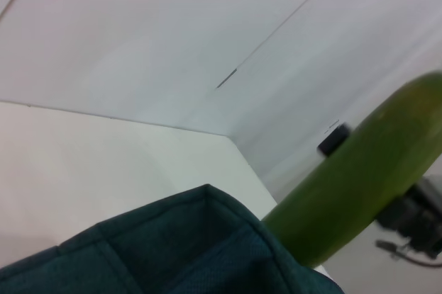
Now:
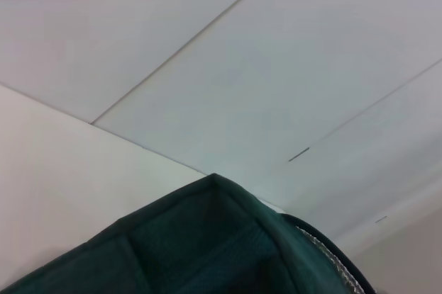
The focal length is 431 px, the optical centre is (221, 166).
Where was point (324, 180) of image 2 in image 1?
[262, 99]
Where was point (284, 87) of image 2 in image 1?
[183, 7]
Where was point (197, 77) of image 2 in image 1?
[63, 12]
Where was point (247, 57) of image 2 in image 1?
out of view
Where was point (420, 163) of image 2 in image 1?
[362, 63]
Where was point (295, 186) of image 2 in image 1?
[232, 112]
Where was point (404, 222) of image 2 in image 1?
[357, 123]
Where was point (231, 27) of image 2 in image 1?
out of view
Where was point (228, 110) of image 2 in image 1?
[122, 45]
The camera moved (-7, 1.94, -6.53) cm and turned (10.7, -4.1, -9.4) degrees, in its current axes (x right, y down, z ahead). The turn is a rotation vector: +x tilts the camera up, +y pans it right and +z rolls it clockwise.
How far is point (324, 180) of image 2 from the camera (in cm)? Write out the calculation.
Match in image 1: (262, 99)
Lens distortion: small
With the camera's turn undone = (262, 99) rotated by (-10.7, 4.1, 9.4) degrees = (297, 190)
Parallax in x = 297 - 324 = -27 px
Pixels from centre = 297 - 221 = 76 px
Depth = (focal length · move right - pixels from centre · move ahead) / parallax = (431 · (-7) - 76 · (-6.53)) / (-27) = (-3017 - (-496.28)) / (-27) = -2520.72 / (-27) = 93.4 cm
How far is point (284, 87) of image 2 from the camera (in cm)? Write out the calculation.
Match in image 1: (183, 7)
Lens distortion: small
With the camera's turn undone = (183, 7) rotated by (-10.7, 4.1, 9.4) degrees = (234, 92)
Parallax in x = 234 - 284 = -50 px
Pixels from centre = 234 - 221 = 13 px
Depth = (focal length · move right - pixels from centre · move ahead) / parallax = (431 · (-7) - 13 · (-6.53)) / (-50) = (-3017 - (-84.89)) / (-50) = -2932.11 / (-50) = 58.6 cm
